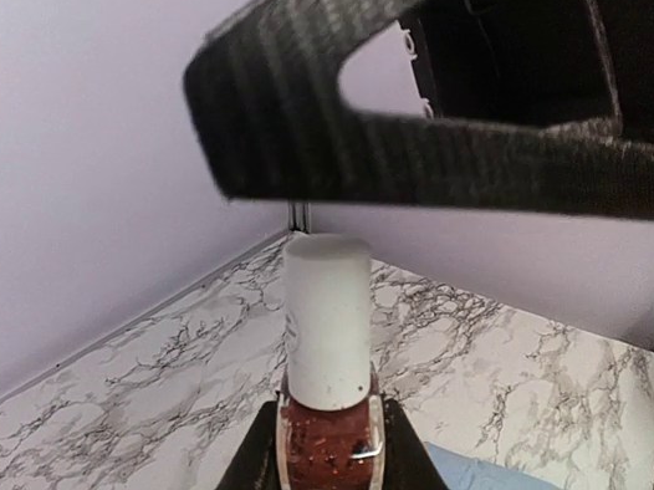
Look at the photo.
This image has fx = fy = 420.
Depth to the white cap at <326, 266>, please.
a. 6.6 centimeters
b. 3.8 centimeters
a.
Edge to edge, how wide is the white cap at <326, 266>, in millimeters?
14 millimeters
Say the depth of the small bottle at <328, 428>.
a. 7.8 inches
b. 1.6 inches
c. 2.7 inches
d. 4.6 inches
c.
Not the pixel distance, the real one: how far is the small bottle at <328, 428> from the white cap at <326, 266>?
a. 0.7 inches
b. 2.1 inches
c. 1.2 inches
c.
